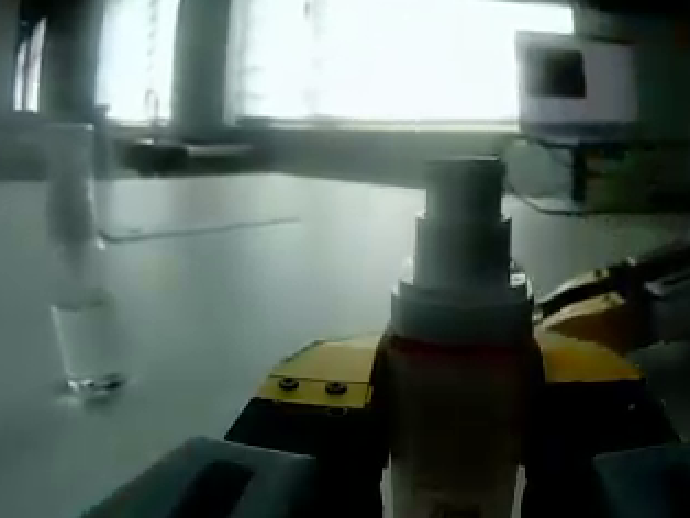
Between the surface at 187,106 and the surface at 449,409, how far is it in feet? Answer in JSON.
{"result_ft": 9.0}
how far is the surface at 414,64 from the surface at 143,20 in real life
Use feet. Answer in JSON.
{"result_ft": 8.1}
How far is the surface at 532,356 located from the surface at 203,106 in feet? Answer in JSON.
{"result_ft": 8.5}
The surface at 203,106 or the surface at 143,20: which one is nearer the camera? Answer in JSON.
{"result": "surface at 203,106"}
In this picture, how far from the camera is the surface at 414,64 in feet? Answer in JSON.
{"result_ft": 5.1}
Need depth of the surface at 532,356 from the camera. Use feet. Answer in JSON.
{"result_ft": 0.3}
